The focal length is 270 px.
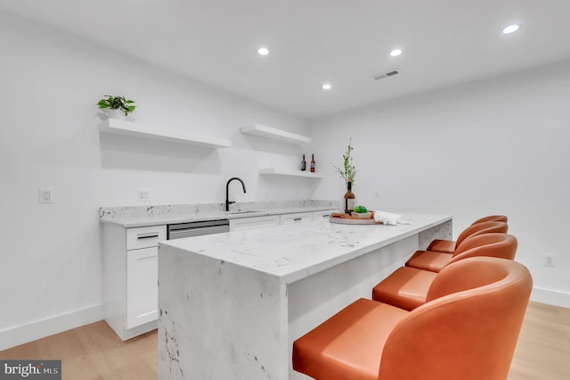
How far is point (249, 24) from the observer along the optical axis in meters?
2.24

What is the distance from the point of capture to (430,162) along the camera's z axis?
3680mm

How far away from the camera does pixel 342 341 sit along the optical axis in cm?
86

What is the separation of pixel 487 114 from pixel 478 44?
108cm

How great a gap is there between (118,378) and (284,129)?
3770 millimetres

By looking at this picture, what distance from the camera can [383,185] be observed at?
13.5ft

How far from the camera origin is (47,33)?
2.29m

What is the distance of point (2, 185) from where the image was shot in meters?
2.06

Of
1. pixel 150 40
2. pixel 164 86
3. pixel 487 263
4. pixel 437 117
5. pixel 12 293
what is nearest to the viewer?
pixel 487 263

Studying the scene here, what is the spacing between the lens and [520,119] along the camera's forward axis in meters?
3.07

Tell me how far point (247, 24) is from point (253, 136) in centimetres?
189

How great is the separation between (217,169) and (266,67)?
1.39 meters

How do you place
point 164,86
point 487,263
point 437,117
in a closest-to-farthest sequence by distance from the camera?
point 487,263
point 164,86
point 437,117

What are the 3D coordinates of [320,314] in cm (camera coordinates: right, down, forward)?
(14, 50, 110)

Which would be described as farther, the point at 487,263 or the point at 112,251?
the point at 112,251

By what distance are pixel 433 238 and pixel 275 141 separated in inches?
105

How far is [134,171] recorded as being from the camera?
2.77 metres

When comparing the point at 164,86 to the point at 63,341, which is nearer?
the point at 63,341

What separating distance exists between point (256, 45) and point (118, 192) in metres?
1.93

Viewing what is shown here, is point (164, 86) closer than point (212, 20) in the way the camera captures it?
No

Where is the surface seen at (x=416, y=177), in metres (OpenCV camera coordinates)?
(1.84, -0.17, 3.80)

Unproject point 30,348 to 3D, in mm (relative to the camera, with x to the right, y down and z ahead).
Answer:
(-1899, 1181, 2029)

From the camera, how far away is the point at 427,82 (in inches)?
134
